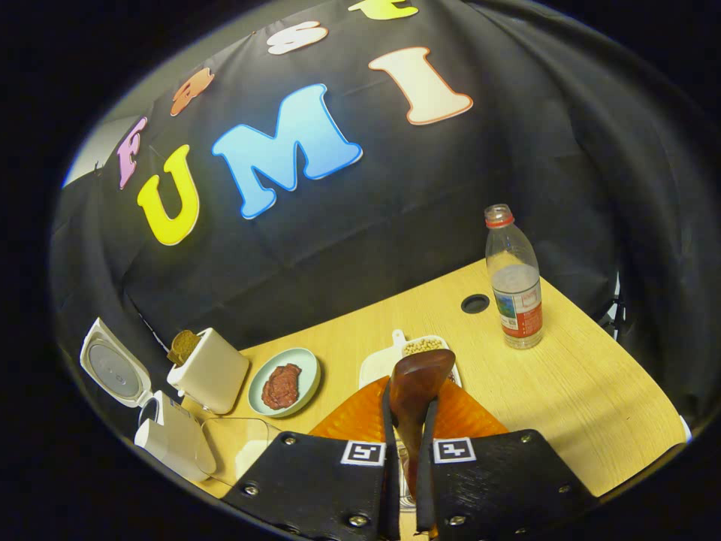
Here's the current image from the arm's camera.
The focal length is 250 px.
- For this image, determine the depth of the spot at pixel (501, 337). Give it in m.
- 0.293 m.
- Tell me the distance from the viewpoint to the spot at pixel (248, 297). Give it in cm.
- 66.8 cm.
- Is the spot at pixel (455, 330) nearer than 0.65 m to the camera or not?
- Yes.
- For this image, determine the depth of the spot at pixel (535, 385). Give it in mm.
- 195 mm.
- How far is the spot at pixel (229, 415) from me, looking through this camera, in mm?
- 418 mm.
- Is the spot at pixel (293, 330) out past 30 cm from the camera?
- Yes.
